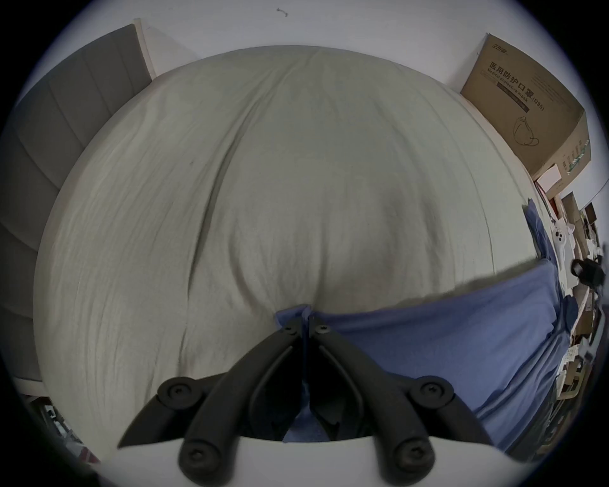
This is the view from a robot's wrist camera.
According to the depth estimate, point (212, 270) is 0.10 meters from the camera.
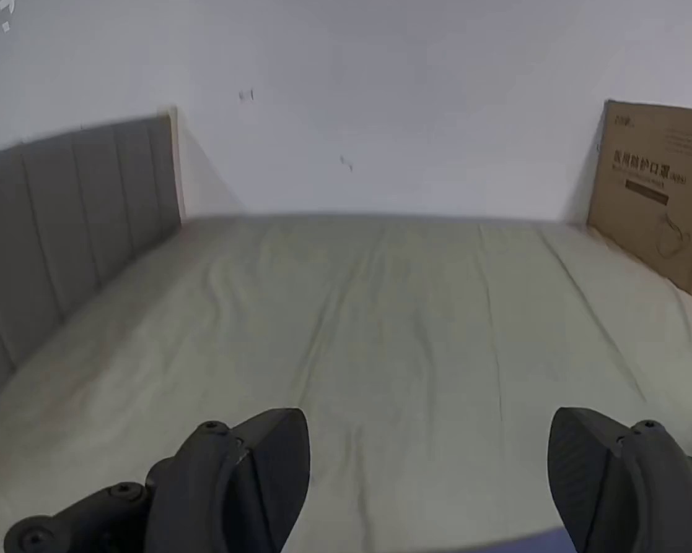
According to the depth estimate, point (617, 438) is 0.06 meters from the camera.
